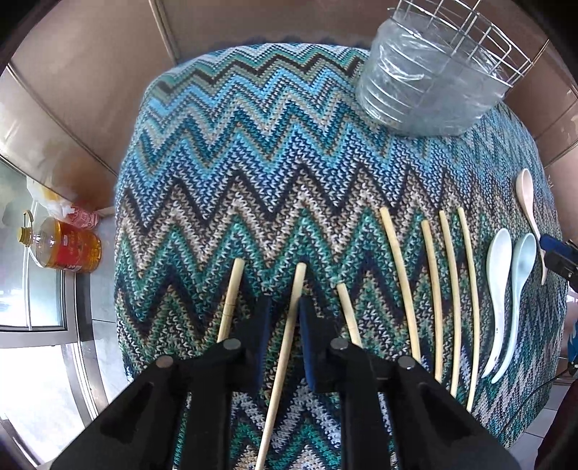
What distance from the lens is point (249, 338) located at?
8.4cm

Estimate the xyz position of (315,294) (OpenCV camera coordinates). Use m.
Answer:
(0.017, 0.030, 0.129)

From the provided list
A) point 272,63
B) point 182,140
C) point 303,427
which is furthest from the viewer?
point 272,63

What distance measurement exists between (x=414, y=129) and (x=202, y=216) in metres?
0.18

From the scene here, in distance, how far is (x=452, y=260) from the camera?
13.0 centimetres

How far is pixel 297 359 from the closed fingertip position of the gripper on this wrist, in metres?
0.04

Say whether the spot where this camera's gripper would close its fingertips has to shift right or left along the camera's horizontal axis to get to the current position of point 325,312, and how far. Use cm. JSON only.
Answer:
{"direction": "right", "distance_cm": 2.4}

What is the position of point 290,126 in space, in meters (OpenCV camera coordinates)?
(0.003, -0.089, 0.153)

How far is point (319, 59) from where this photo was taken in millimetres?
178

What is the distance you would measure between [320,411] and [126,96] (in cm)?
43.3

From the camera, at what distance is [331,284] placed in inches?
5.14

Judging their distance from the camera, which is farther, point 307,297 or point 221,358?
point 307,297

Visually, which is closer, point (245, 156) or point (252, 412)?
point (252, 412)

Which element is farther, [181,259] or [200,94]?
[200,94]

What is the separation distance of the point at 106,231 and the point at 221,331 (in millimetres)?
815

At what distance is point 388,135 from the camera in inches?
6.11

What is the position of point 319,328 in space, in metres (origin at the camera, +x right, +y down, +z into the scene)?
(0.014, 0.036, 0.090)

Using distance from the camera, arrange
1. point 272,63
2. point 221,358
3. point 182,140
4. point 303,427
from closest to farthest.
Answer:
point 221,358, point 303,427, point 182,140, point 272,63

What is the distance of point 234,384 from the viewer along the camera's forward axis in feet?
0.21

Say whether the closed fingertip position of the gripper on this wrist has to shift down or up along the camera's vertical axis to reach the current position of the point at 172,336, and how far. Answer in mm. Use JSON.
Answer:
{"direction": "down", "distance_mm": 24}

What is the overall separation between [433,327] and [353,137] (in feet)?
0.50

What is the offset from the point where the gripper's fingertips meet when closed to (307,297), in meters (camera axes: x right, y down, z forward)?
(0.013, -0.003, -0.002)

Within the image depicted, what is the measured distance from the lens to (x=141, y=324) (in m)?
0.12

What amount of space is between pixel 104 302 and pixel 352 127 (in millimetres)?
872

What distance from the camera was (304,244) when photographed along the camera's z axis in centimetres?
13.4

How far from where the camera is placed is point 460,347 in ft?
0.38

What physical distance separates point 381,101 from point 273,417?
23.6 centimetres
